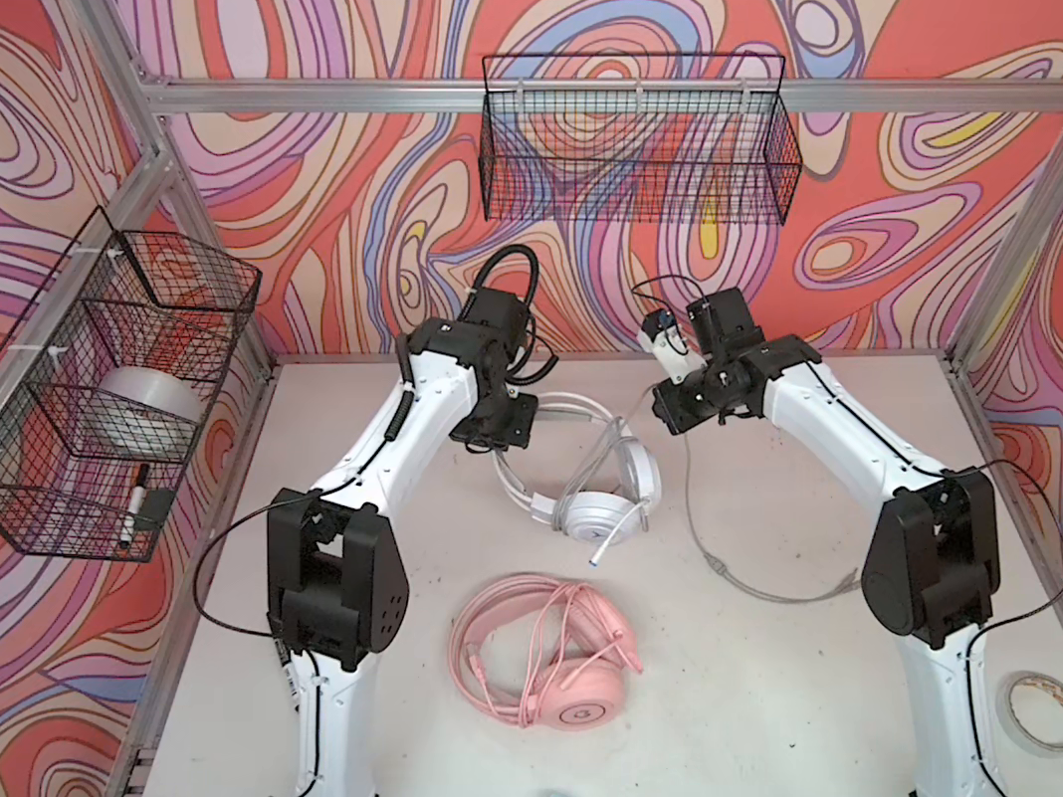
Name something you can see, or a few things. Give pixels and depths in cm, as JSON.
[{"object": "pink headphones", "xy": [595, 653], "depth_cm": 77.6}, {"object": "grey tape roll", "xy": [144, 410], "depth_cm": 71.2}]
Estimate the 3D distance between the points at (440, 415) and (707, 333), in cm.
32.7
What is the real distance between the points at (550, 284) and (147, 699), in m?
0.80
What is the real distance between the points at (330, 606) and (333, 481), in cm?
9.5
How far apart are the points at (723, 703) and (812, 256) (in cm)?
69.3
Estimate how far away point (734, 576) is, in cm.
97.7
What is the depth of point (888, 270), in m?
1.17
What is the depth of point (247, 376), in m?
1.24
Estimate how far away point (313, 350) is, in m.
1.27
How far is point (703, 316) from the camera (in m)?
0.81
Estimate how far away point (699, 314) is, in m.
0.81
